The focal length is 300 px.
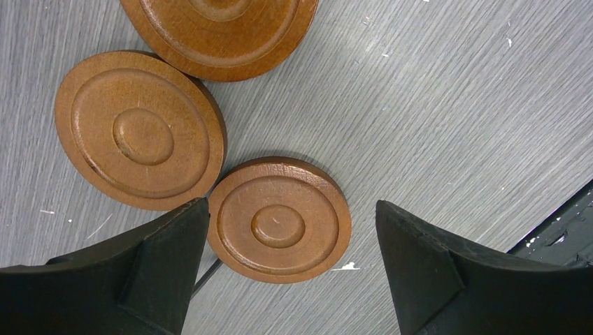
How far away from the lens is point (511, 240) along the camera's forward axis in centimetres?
23.5

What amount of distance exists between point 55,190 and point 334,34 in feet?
0.77

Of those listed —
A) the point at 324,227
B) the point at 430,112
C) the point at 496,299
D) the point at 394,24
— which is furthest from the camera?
the point at 324,227

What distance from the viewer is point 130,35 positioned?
17.8 cm

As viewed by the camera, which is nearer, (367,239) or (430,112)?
(430,112)

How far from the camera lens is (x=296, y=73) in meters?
0.19

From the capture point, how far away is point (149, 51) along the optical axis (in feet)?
0.60

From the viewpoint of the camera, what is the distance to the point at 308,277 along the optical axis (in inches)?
9.63

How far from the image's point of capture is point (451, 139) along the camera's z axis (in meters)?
0.20

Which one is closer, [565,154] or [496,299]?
[496,299]

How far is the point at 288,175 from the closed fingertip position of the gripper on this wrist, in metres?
0.06

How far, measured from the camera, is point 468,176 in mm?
213

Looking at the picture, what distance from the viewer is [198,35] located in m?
0.17

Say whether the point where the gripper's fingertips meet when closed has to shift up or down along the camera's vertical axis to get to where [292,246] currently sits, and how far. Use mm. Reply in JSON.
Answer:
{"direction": "down", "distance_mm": 42}

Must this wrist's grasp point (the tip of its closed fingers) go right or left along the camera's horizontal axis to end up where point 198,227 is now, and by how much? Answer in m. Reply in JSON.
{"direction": "left", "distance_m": 0.041}

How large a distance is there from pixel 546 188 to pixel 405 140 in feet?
0.37

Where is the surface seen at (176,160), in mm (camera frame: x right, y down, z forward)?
(-81, -6, 205)

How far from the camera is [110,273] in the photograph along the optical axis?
71 mm

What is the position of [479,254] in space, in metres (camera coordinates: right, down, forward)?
(0.049, 0.023, 0.080)

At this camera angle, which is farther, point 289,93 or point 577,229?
point 577,229

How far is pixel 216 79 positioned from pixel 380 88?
100 mm

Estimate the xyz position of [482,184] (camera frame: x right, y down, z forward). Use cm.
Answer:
(13.4, 1.1, 21.5)

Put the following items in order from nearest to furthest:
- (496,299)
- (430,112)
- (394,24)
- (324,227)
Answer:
1. (496,299)
2. (394,24)
3. (430,112)
4. (324,227)

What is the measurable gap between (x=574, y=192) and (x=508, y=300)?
0.23m

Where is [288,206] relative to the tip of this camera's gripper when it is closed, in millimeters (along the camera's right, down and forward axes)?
(-3, 9, 71)

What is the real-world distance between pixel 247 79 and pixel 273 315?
0.22 meters

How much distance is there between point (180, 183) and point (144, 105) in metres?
0.06
